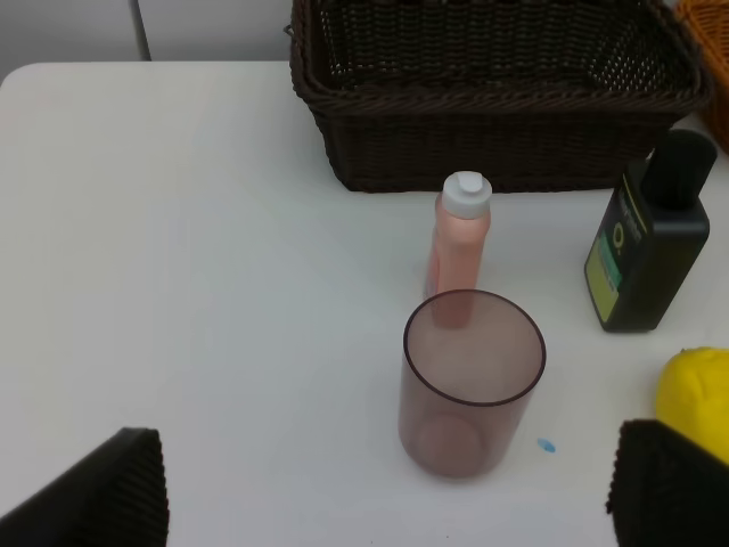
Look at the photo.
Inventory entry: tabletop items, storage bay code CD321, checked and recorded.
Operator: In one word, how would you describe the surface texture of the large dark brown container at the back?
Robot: Woven
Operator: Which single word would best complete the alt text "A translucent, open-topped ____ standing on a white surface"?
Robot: Cup
Operator: How much distance separates the camera from the cup seen at (471, 382), in cm?
Robot: Approximately 37.4 cm
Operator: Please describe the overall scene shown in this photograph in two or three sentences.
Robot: A white surface holds a translucent cup, a pink bottle with a white cap, a dark bottle and a bright yellow object at the right edge. A large dark brown basket stands behind them, and part of an orange-brown item is visible in the upper right corner. Two dark gripper fingers extend into the lower part of the view.
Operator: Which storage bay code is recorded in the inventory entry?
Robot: The recorded storage bay code is CD321.
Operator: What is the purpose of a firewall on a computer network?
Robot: A firewall monitors network traffic and blocks connections that its security rules do not permit.
